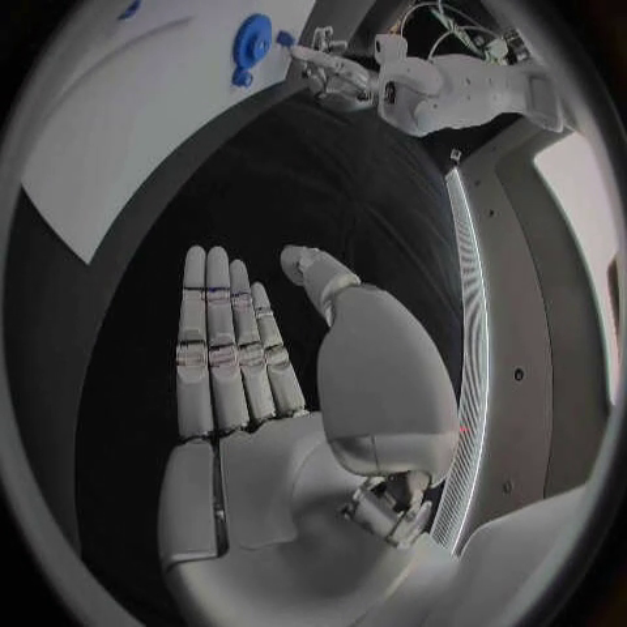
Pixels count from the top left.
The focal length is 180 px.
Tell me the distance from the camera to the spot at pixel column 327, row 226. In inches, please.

32.3 inches.

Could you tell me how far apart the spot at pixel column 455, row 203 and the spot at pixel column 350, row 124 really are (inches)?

63.9 inches.

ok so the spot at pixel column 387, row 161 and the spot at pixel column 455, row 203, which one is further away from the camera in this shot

The spot at pixel column 455, row 203.

